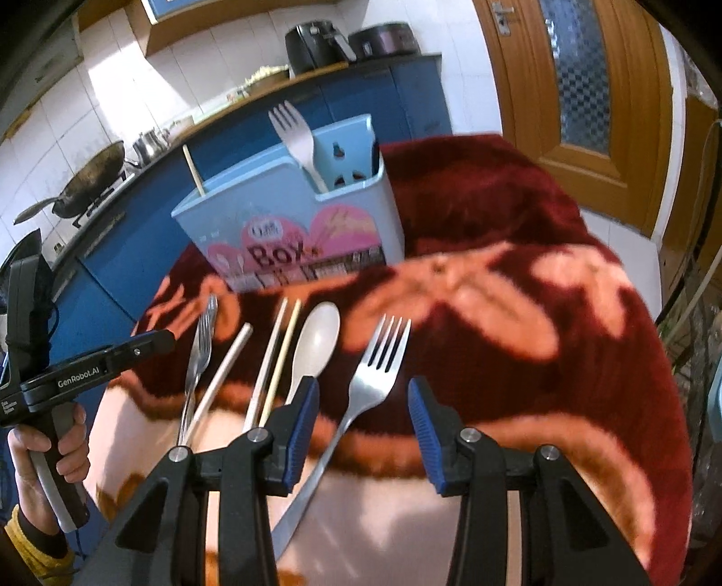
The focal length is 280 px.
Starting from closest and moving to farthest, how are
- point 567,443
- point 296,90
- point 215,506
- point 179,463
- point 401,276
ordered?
1. point 179,463
2. point 567,443
3. point 215,506
4. point 401,276
5. point 296,90

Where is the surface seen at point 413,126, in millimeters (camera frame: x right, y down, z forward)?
(224, -814, 997)

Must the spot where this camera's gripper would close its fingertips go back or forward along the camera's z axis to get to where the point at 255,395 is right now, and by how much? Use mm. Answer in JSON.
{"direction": "forward", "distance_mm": 37}

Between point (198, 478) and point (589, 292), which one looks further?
point (589, 292)

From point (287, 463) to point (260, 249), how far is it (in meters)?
0.185

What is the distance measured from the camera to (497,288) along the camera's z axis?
166 millimetres

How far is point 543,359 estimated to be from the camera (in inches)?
5.00

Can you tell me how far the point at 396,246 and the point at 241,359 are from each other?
0.152 meters

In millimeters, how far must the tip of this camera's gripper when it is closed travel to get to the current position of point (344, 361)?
43

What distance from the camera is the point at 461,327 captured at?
0.158m

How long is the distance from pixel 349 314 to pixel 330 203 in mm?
79

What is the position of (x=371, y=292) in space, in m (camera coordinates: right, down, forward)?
(0.007, -0.015, 0.201)

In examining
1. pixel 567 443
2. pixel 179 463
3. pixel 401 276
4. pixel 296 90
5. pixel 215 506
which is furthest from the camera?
pixel 296 90

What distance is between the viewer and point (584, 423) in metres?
0.097

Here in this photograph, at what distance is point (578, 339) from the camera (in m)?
0.124

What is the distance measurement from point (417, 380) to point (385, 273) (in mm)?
112

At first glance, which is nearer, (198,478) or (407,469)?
(198,478)

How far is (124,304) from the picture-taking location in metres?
0.522

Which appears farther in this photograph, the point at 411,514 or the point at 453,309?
the point at 453,309

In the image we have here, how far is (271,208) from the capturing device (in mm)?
184

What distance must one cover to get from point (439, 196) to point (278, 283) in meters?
0.182

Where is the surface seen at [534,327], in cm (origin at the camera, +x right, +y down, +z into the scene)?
(10.2, 0.9, 14.0)

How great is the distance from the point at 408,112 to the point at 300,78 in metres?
0.555

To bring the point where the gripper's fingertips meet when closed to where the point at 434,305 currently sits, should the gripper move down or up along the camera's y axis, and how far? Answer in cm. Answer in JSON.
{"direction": "up", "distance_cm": 4.1}

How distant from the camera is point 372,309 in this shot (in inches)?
7.48

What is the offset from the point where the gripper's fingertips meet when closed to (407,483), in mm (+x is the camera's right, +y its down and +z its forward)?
(21, 45, -17)

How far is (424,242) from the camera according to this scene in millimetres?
245
